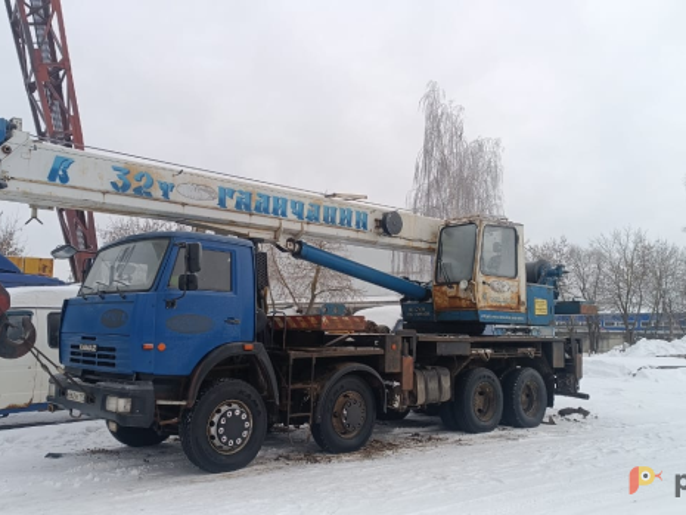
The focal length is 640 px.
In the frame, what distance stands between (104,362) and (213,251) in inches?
67.2

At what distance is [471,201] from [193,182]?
20.5 m

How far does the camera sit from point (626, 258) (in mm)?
40639

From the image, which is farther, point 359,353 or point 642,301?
point 642,301

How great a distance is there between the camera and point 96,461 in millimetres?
7651

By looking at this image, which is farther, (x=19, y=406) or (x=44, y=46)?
(x=44, y=46)

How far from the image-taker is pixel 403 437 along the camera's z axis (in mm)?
9848

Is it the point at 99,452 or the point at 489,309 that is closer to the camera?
the point at 99,452

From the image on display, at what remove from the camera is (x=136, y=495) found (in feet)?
20.2

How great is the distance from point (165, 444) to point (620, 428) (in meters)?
7.28

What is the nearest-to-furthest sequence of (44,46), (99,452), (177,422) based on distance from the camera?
1. (177,422)
2. (99,452)
3. (44,46)

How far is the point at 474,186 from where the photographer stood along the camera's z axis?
90.3 feet

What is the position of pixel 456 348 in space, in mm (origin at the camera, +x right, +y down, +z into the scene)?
(1762, 1420, 10027)

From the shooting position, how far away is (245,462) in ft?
23.5

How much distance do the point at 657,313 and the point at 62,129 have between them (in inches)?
1472

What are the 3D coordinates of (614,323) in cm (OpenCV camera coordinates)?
(2320, 568, 5560)

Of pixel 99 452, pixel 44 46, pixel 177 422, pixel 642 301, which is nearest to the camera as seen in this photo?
pixel 177 422

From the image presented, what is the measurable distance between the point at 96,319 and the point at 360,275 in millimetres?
4354

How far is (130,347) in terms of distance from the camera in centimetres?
665

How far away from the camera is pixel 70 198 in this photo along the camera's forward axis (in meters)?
7.04

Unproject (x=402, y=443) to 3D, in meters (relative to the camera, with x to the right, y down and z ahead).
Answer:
(0.85, 2.68, 9.31)

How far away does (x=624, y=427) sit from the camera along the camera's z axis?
10.9m

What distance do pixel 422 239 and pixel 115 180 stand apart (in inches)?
213
